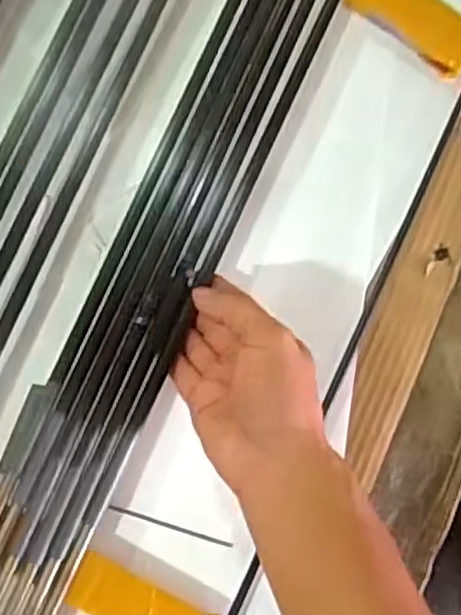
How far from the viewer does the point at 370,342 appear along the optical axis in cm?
56.1

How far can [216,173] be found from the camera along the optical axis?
1.769 ft

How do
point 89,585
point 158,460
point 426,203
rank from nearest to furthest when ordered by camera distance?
point 89,585 < point 158,460 < point 426,203

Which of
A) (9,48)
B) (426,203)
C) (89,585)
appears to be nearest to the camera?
(89,585)

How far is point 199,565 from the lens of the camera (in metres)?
0.485

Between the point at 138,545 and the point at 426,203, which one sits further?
the point at 426,203

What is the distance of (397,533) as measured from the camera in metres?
0.533

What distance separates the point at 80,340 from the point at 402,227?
0.855ft

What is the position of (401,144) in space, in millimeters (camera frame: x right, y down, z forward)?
(125, -119, 608)

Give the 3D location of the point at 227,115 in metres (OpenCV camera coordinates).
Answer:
(-0.005, -0.132, 0.551)

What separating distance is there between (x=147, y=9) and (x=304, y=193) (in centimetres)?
17.2

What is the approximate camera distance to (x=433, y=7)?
645 mm

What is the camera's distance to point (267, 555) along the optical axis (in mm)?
409

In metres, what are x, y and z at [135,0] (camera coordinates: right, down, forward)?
(-0.070, -0.214, 0.557)

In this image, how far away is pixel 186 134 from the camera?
0.536 meters

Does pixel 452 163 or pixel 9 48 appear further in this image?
pixel 452 163

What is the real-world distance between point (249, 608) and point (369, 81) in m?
0.404

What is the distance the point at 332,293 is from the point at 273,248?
54mm

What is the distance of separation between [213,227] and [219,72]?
11.3cm

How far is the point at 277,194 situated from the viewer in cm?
57.7

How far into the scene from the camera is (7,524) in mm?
434

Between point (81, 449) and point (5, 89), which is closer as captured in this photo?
point (81, 449)

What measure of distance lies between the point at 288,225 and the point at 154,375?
0.528 ft
